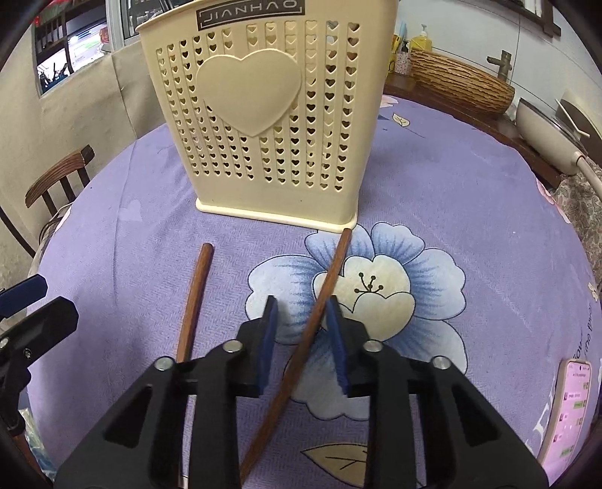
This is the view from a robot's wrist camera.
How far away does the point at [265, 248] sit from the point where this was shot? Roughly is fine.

The depth is 16 cm.

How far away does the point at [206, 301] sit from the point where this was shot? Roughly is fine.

The depth is 13 cm.

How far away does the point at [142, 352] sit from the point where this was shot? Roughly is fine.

The depth is 10 cm.

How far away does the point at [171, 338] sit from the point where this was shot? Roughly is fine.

The depth is 11 cm.

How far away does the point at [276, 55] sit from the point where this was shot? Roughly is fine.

The depth is 8 cm.

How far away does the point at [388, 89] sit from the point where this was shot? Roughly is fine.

The depth is 54 cm.

